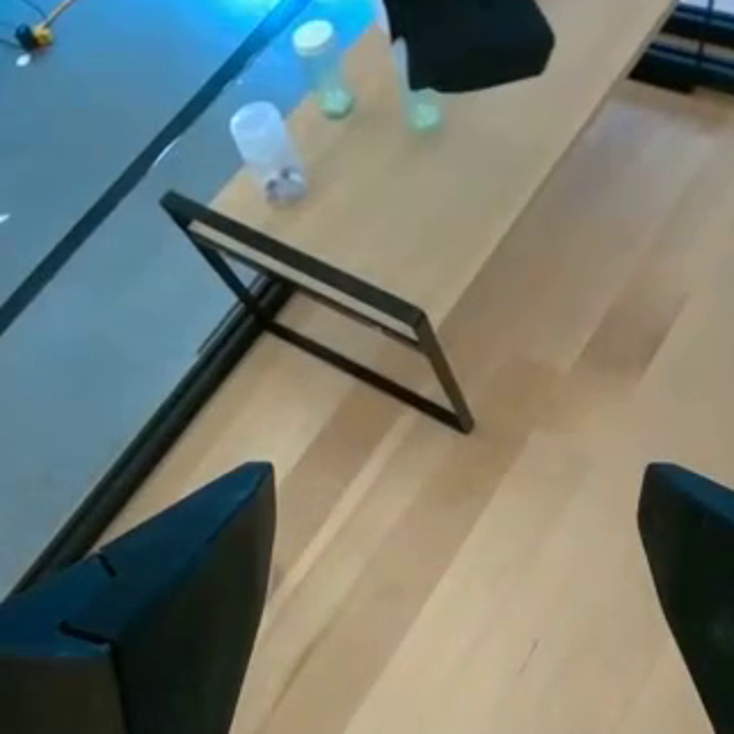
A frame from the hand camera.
Pointing the fingers straight at the white cap located at [314, 37] calls for a shift of 2.3 in to the left and 3.9 in up.
Looking down the gripper's axis, the fingertips are behind the white cap located at [314, 37] by 16.6 in.
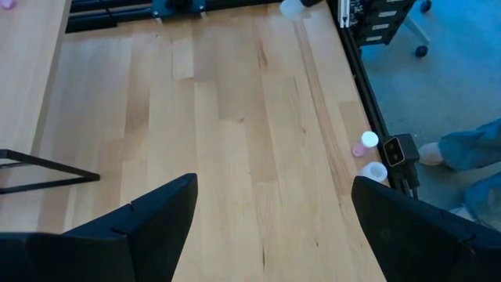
Looking down the gripper's axis, the fingertips are behind the small bottle located at [369, 139] by 11.2 in.
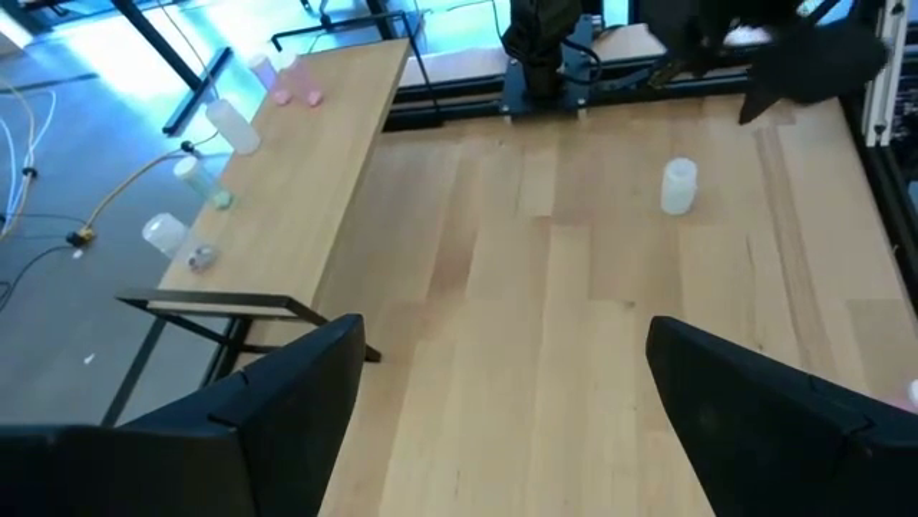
Looking down the gripper's axis, the fingertips are behind the white bottle located at [680, 173] by 15.4 in.
